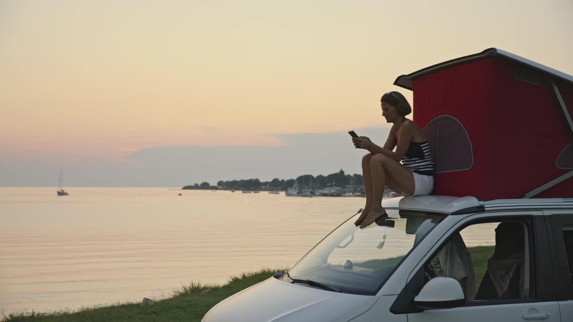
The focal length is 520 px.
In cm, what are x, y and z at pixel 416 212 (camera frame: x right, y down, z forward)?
(108, 43, 431)

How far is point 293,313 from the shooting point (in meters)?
3.54

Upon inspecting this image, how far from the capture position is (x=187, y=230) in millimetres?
57219

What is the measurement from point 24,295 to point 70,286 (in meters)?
2.84

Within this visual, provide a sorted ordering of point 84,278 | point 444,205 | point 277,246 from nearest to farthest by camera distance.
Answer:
point 444,205, point 84,278, point 277,246

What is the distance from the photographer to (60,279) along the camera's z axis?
2588cm

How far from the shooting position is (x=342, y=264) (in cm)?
439

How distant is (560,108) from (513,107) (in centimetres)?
55

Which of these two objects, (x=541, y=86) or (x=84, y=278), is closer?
(x=541, y=86)

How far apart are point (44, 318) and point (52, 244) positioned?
3735 cm

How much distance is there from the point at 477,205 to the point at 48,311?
11.9 m

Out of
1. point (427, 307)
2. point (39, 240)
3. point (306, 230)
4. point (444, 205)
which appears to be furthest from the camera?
point (306, 230)

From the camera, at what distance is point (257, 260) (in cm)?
3069

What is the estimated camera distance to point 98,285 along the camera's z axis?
23.4 metres

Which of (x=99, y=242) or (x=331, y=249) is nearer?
(x=331, y=249)

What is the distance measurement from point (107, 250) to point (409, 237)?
38.5m

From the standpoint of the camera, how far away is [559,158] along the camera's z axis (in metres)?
4.74

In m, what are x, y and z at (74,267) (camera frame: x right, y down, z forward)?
(-12.18, 6.13, 30.00)

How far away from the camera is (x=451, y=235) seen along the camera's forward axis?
385 centimetres

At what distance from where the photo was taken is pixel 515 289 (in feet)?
14.1

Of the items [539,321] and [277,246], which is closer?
[539,321]

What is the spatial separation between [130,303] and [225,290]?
2.47m

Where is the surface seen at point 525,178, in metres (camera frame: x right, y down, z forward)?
(2.09, 0.15, 4.57)
